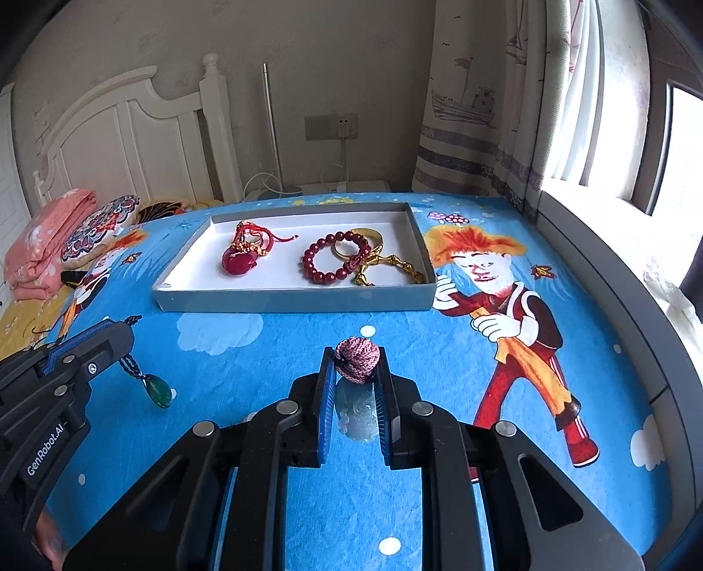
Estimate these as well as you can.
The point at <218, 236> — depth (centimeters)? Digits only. 36
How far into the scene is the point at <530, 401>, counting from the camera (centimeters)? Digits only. 16
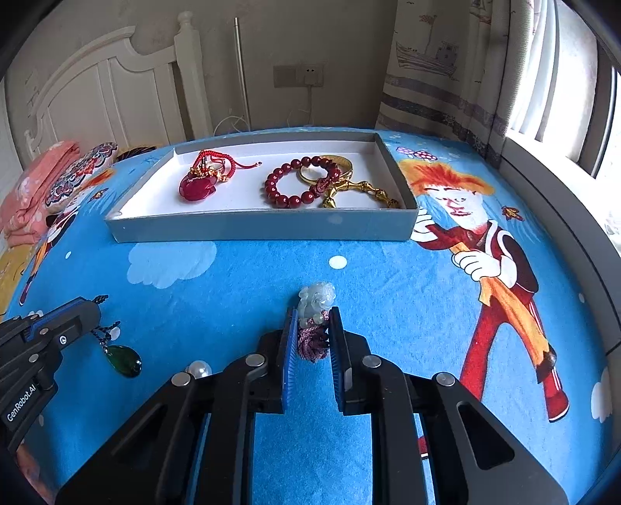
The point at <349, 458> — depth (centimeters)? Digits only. 9
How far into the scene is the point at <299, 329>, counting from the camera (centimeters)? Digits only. 12
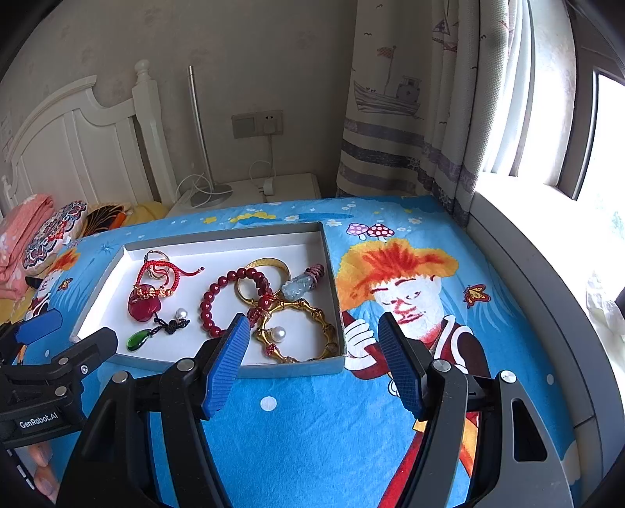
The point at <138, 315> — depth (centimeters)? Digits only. 20
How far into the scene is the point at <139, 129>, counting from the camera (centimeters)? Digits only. 62
